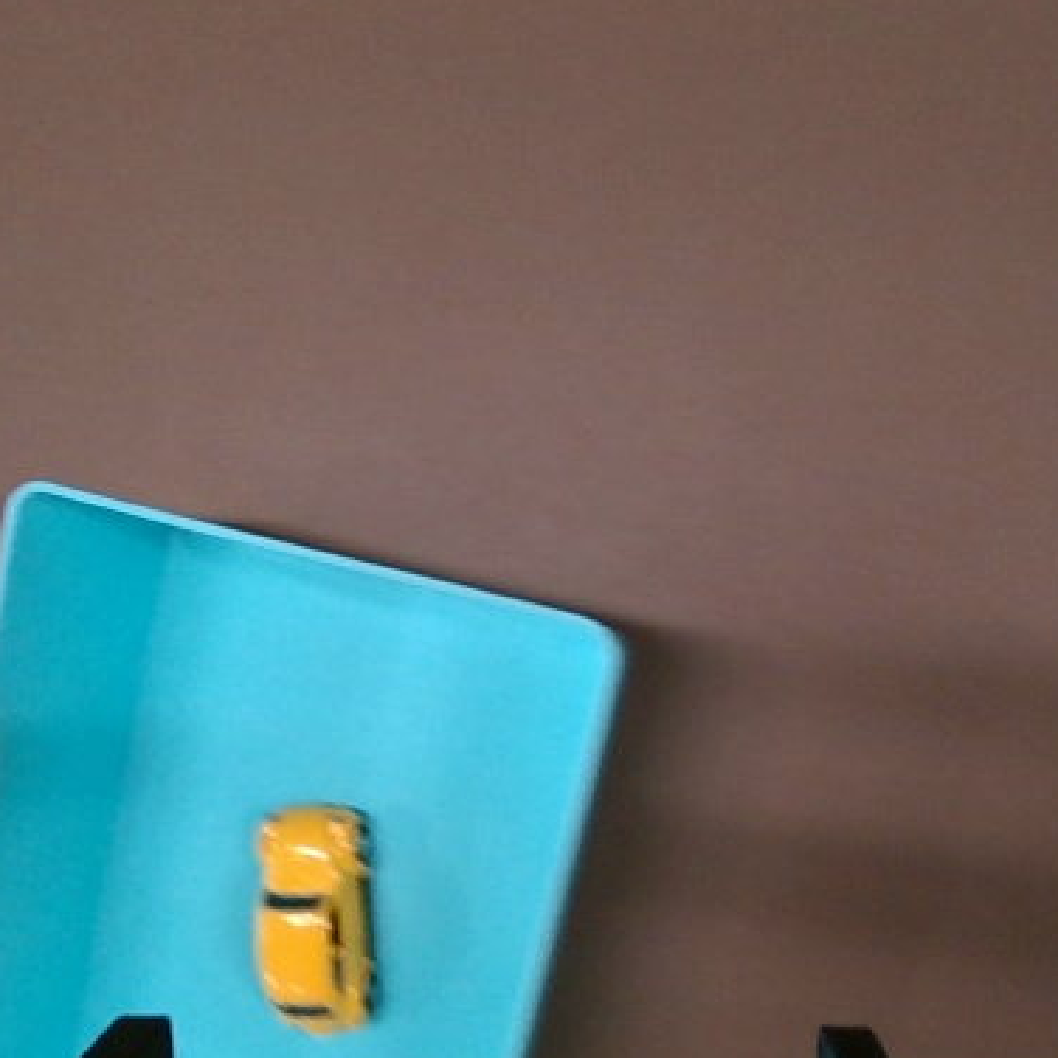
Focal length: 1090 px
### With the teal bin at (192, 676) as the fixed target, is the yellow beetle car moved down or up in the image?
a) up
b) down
a) up

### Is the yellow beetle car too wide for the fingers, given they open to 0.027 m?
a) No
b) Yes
b) Yes

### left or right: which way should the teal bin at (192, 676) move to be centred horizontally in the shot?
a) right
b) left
a) right

